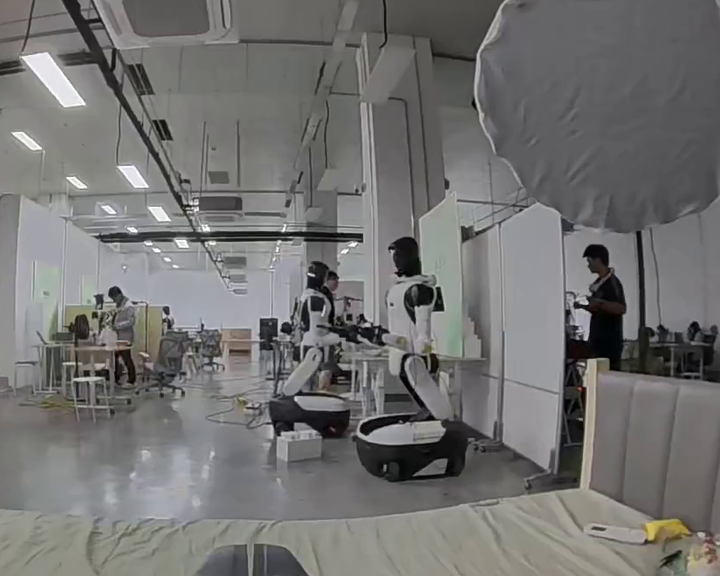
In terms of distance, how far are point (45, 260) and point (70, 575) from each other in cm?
741.5

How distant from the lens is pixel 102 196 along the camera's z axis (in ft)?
24.65

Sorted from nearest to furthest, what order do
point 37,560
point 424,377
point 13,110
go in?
1. point 37,560
2. point 424,377
3. point 13,110

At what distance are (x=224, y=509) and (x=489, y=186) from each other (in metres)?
6.11

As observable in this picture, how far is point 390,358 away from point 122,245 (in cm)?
595.9

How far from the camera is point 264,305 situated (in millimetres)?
7683

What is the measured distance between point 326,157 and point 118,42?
4953 millimetres

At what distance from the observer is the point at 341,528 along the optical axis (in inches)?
43.51

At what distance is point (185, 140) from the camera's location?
8.34 meters

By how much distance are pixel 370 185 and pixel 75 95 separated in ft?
12.77

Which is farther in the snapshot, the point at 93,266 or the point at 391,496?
the point at 93,266

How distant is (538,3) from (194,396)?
612.9 centimetres

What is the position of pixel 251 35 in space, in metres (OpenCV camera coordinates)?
(-1.400, -3.698, 6.544)

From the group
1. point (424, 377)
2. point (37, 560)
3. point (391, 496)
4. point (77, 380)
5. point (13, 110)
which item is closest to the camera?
point (37, 560)

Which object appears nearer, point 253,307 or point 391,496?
point 391,496

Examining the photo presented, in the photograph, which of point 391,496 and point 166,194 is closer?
point 391,496

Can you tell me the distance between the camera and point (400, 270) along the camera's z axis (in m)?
3.37

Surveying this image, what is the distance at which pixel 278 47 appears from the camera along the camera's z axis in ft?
22.56

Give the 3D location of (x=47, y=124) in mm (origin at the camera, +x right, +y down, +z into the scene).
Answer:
(-5038, -2896, 6891)

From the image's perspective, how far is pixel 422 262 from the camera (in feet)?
16.68

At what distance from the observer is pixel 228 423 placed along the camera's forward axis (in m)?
4.81

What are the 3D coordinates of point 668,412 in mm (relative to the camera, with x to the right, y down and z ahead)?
(782, 280, 1079)

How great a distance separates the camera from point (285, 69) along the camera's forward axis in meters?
7.34
